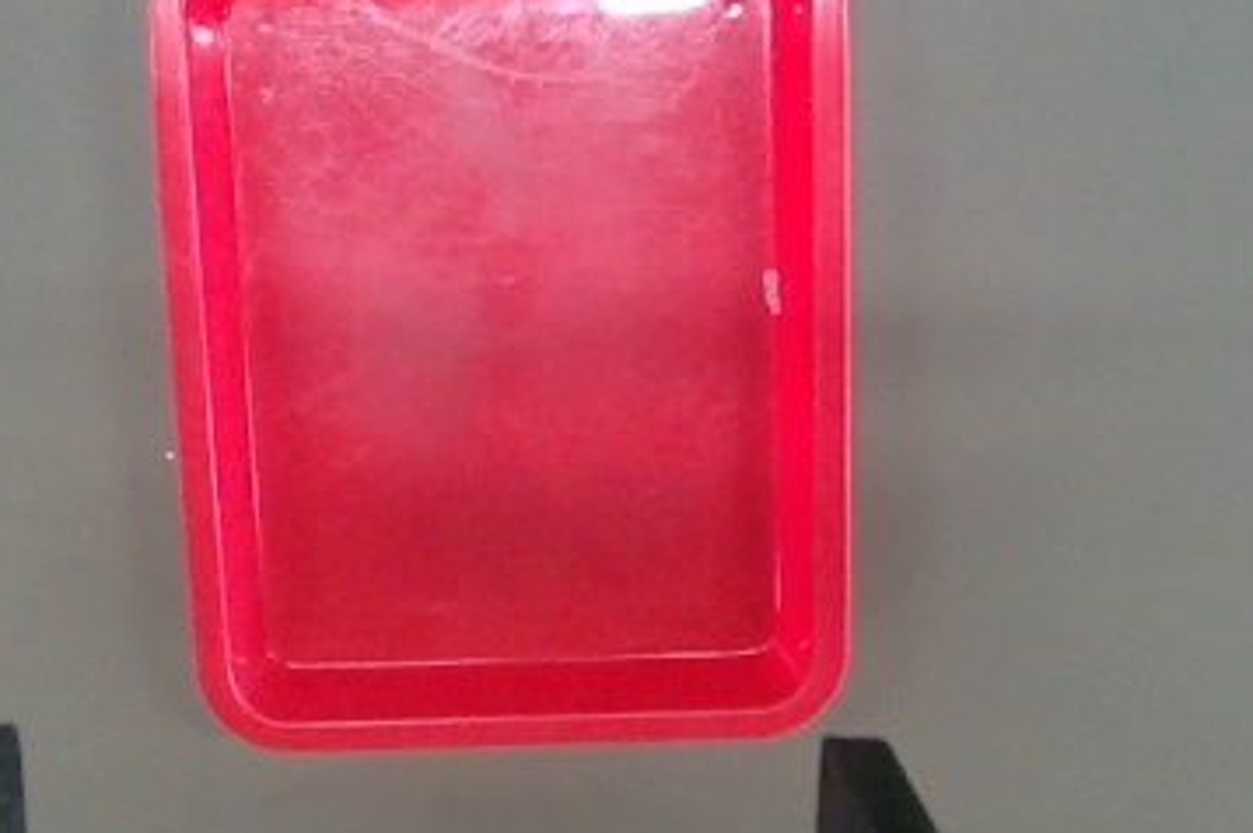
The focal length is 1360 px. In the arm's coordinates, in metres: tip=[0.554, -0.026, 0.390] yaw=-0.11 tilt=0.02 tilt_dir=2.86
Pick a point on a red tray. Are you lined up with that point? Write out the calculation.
Red tray: at (502, 169)
Going straight down, the gripper lands at: (509, 307)
Gap right in the image ≈ -0.002 m
Gap up in the image ≈ 0.057 m
Image right, in the arm's axes = (cos(yaw), sin(yaw)) = (cos(-0.11), sin(-0.11)) = (0.994, -0.110)
Image up, in the arm's axes = (-sin(yaw), cos(yaw)) = (0.110, 0.994)
Move = gap right * image right + gap up * image up = -0.002 * (0.994, -0.110) + 0.057 * (0.110, 0.994) = (0.004, 0.057) m
Target = tip + move = (0.554, -0.026) + (0.004, 0.057) = (0.558, 0.031) m
Distance to move = sqrt(0.004^2 + 0.057^2) = 0.057 m
Lined up (within 0.02 m)? 0.057 >= 0.02, so no
